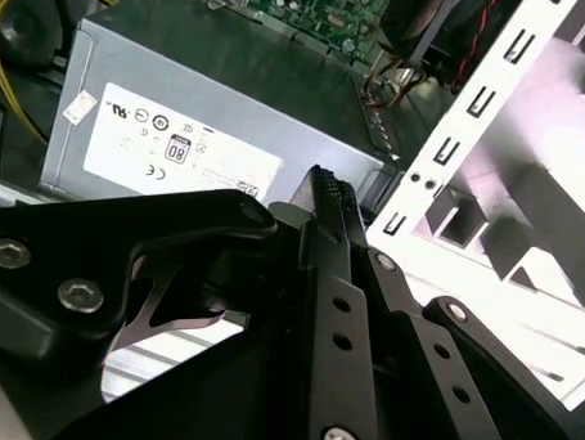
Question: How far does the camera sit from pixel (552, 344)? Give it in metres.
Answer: Around 0.479 m

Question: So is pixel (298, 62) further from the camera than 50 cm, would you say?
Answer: No

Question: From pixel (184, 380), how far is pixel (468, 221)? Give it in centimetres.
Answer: Around 33.4 cm

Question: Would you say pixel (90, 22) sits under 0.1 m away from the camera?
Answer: No

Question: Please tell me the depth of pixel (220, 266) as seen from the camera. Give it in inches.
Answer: Around 4.3 in

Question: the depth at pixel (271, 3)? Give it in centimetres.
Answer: Around 32.0 cm

